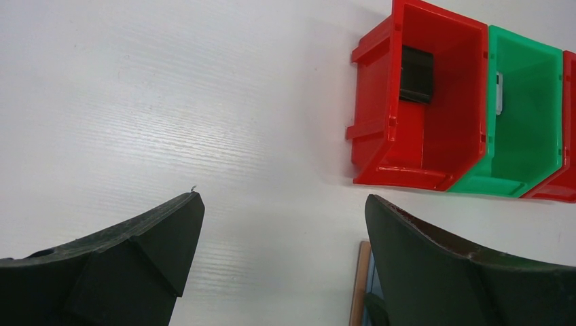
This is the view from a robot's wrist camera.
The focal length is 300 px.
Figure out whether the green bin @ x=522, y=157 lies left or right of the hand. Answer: The answer is right.
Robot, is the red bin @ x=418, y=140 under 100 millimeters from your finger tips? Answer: No.
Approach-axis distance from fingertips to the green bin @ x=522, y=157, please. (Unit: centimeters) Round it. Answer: 16 centimeters or so.
